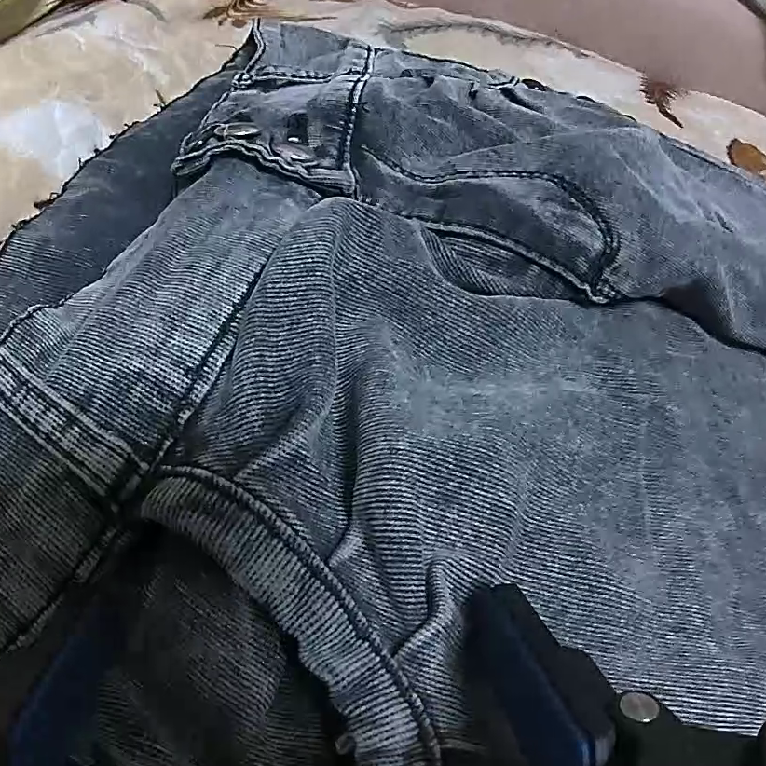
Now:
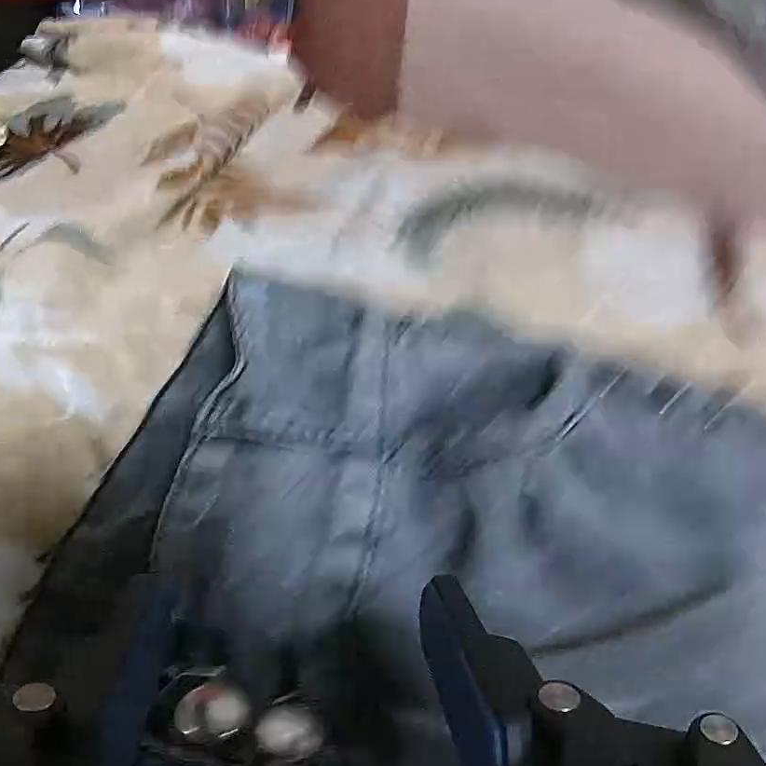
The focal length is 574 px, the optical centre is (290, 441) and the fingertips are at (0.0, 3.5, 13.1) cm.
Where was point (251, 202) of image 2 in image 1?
[270, 17]
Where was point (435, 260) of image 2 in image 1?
[410, 42]
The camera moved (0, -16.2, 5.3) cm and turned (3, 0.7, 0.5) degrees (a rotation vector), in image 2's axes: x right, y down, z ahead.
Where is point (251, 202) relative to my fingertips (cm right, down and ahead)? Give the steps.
In image 1: (270, 17)
Lens distortion: too large to triangulate
Depth ≈ 30.6 cm
Right of the camera ≈ -2.3 cm
Down from the camera ≈ -13.6 cm
Offset = (right, down, depth) - fingertips = (-2.3, -13.6, 30.6) - (0.0, 3.5, 13.1) = (-2.3, -17.1, 17.5) cm
Between the fingers? no
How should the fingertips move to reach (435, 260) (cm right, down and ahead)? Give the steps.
In image 1: (410, 42)
Lens distortion: too large to triangulate
Depth ≈ 27.9 cm
Right of the camera ≈ 7.5 cm
Down from the camera ≈ -9.3 cm
Offset = (right, down, depth) - fingertips = (7.5, -9.3, 27.9) - (0.0, 3.5, 13.1) = (7.5, -12.8, 14.8) cm
Between the fingers? no
